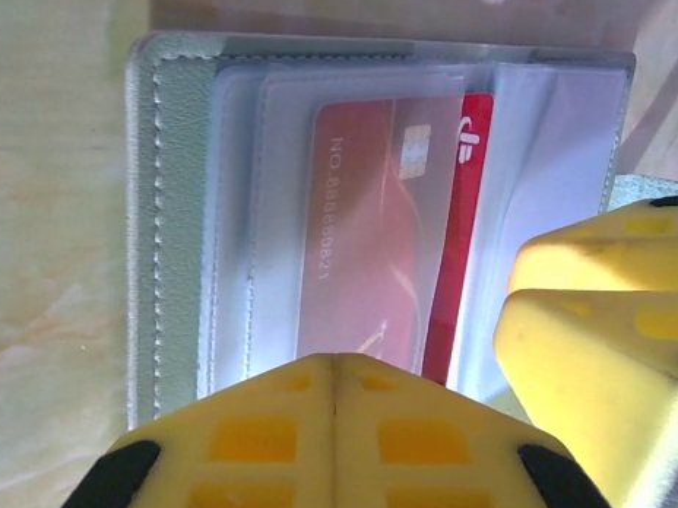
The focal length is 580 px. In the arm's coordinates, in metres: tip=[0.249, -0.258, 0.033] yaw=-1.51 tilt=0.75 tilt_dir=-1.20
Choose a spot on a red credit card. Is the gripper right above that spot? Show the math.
Red credit card: at (374, 235)
Spot straight below the gripper: (289, 316)
Gap right in the picture ≈ 0.022 m
Gap up in the picture ≈ 0.010 m
Picture right, in the arm's axes = (cos(yaw), sin(yaw)) = (cos(-1.51), sin(-1.51)) = (0.061, -0.998)
Picture up, in the arm's axes = (-sin(yaw), cos(yaw)) = (0.998, 0.061)
Move = gap right × picture right + gap up × picture up = 0.022 × (0.061, -0.998) + 0.010 × (0.998, 0.061) = (0.011, -0.021) m
Target = tip + move = (0.249, -0.258) + (0.011, -0.021) = (0.260, -0.279) m
Distance to move = √(0.011² + (-0.021)²) = 0.024 m
Lined up (within 0.02 m)? 0.024 ≥ 0.02, so no
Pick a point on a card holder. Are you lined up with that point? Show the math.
Card holder: at (165, 228)
Spot straight below the gripper: (289, 316)
Gap right in the picture ≈ -0.020 m
Gap up in the picture ≈ 0.021 m
Picture right, in the arm's axes = (cos(yaw), sin(yaw)) = (cos(-1.51), sin(-1.51)) = (0.061, -0.998)
Picture up, in the arm's axes = (-sin(yaw), cos(yaw)) = (0.998, 0.061)
Move = gap right × picture right + gap up × picture up = -0.020 × (0.061, -0.998) + 0.021 × (0.998, 0.061) = (0.020, 0.021) m
Target = tip + move = (0.249, -0.258) + (0.020, 0.021) = (0.269, -0.237) m
Distance to move = √(0.020² + 0.021²) = 0.029 m
Lined up (within 0.02 m)? 0.029 ≥ 0.02, so no
